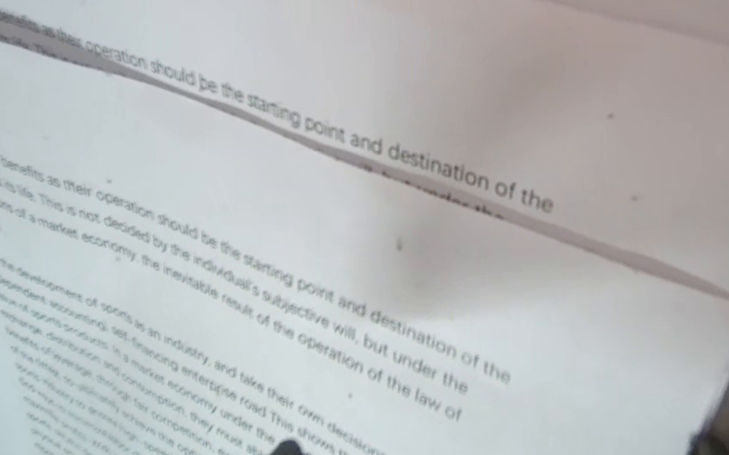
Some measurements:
The camera is separated from the surface at 121,374 by 18.1 cm.
Along the optical axis, the surface at 144,407 is offset behind the surface at 305,131 by 7.3 cm.
The distance from the camera to the surface at 479,110 is 8.8 cm.
The surface at 531,108 is at a depth of 8.3 cm.
The estimated depth of the surface at 471,115 from the camera is 8.9 cm.
The surface at 693,218 sits 7.5 cm from the camera.
